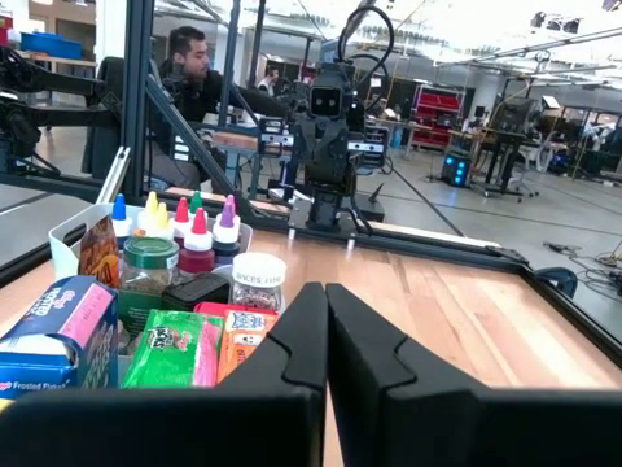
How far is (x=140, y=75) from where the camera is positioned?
69.3 centimetres

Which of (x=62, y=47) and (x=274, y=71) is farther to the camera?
(x=274, y=71)

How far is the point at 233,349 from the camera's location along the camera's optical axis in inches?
7.89

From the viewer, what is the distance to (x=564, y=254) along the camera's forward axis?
384.7 centimetres

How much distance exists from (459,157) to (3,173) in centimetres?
531.5

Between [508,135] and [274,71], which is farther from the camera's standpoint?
[508,135]

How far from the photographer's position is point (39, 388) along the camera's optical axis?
16.8 centimetres

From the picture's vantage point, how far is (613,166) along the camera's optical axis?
5289 millimetres

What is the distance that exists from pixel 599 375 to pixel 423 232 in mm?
445

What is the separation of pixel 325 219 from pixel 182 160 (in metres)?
1.55

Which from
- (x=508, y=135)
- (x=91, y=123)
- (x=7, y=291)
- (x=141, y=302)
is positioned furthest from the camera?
(x=508, y=135)

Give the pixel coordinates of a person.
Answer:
[185,59]

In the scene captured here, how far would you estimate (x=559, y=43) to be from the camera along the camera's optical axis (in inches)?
192.59

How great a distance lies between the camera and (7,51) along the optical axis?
2.267 ft

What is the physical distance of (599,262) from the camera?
12.478 ft

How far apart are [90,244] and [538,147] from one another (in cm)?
599.8

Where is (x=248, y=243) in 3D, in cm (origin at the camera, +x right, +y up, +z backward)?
(-6.9, -1.0, -46.0)

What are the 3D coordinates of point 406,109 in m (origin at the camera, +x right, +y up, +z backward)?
(1.237, 1.622, -5.581)
